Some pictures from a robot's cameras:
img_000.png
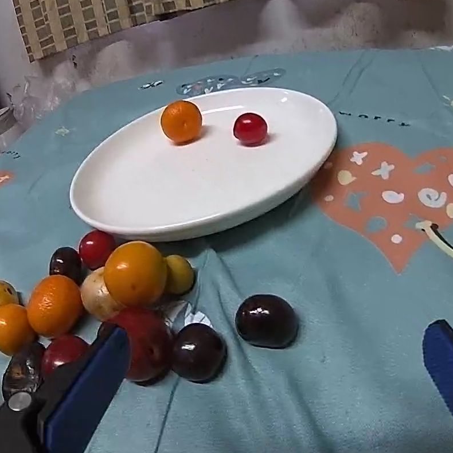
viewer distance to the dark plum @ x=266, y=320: 176 millimetres
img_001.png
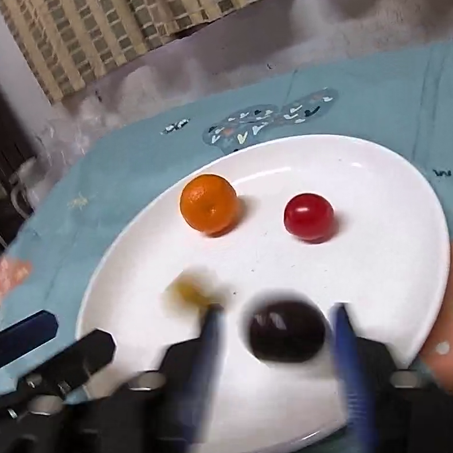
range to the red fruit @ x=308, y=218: 224 millimetres
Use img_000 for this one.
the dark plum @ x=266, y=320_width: 34 millimetres
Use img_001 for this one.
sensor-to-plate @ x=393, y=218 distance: 215 millimetres
